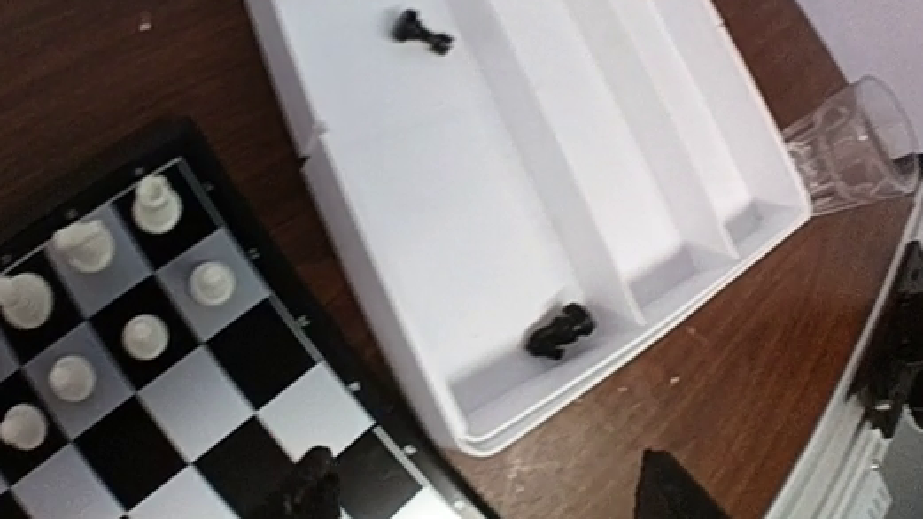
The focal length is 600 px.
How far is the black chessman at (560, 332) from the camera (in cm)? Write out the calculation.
Physical span: about 3.1 cm
Edge pixels: (534, 355), (587, 311)
Span in pixels = sqrt((587 - 534)^2 + (355 - 311)^2) = 69 px
Distance = focal length * physical span / span in pixels = 600 * 3.1 / 69 = 27.0 cm
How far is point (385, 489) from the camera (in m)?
0.204
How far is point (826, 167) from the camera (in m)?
0.349
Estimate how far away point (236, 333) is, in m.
0.200
